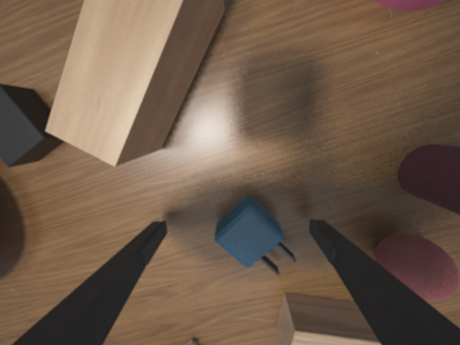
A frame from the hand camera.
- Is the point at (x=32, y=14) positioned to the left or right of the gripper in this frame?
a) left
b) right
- a)
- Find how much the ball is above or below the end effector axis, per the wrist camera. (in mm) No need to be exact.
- down 8 millimetres
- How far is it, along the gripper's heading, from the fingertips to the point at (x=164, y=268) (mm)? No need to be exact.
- 9 millimetres
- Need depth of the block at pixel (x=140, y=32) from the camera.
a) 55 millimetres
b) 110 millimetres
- a)
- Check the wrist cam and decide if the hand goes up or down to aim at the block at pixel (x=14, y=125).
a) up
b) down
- a)
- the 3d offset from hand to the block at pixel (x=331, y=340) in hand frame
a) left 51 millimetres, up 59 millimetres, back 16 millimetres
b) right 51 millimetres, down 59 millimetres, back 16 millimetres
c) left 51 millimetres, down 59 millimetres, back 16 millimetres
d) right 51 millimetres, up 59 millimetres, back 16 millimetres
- b)
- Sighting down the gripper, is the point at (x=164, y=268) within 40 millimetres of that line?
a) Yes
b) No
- b)
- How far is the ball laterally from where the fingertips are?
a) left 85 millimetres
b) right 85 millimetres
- b)
